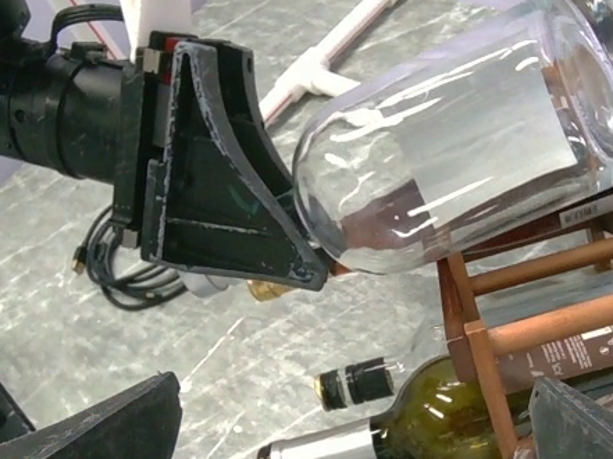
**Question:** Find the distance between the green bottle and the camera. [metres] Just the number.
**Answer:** 0.311

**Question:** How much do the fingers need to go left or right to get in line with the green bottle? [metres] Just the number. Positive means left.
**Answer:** -0.034

